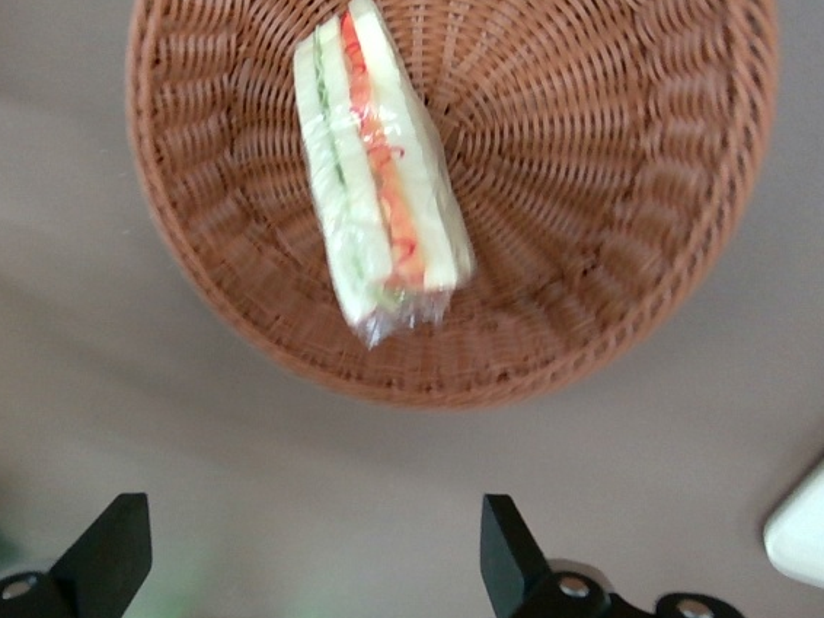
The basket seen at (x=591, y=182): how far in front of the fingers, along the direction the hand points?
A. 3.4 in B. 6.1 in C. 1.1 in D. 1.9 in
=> B. 6.1 in
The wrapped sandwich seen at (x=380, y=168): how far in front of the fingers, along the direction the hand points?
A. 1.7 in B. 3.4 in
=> B. 3.4 in
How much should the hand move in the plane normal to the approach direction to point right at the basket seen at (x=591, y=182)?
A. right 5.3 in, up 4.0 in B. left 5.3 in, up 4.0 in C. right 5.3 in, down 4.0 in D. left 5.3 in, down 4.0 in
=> A. right 5.3 in, up 4.0 in
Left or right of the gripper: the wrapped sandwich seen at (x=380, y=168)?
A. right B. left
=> A. right
